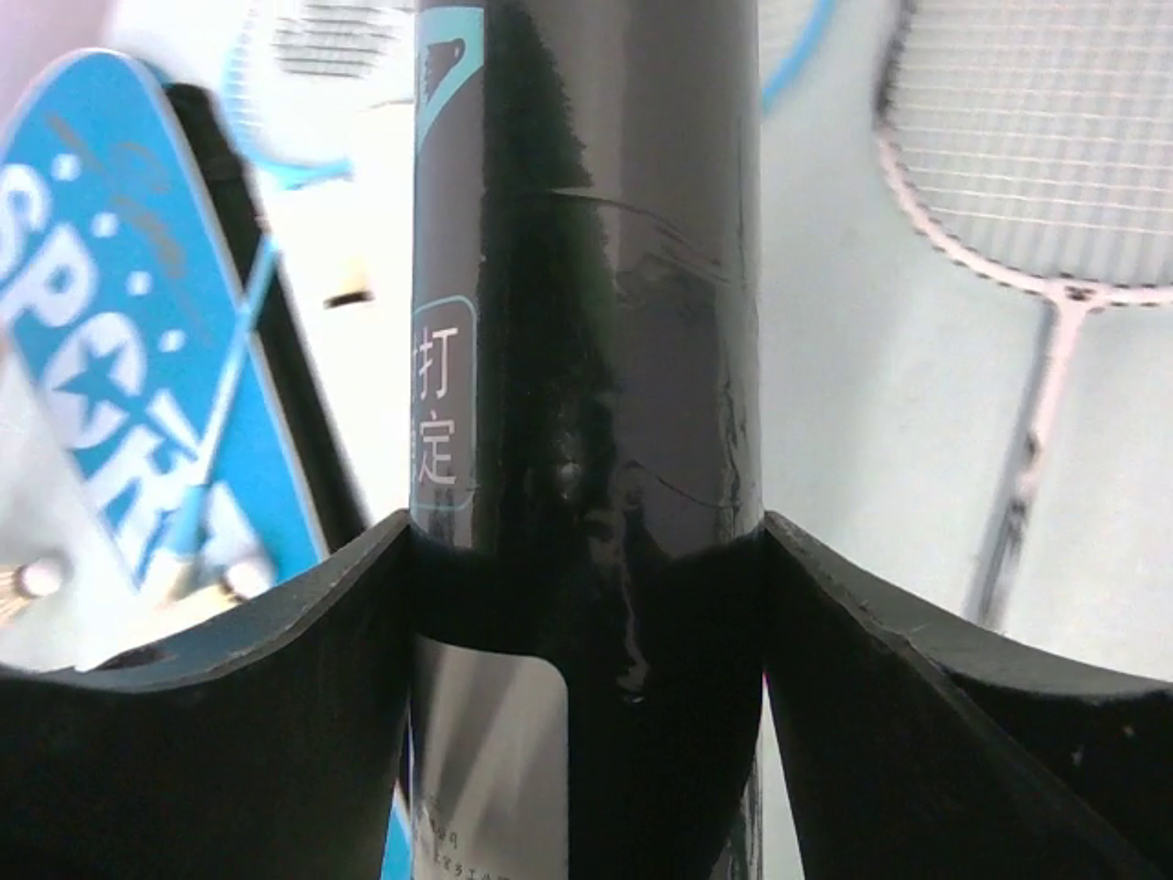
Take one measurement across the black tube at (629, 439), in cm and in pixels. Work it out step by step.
Actual size ≈ 5.6 cm
Opposite edges: (413, 439), (756, 439)
Apparent size = 756 - 413 = 343 px
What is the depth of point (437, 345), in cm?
11.4
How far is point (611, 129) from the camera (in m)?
0.106
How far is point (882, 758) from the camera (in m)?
0.078
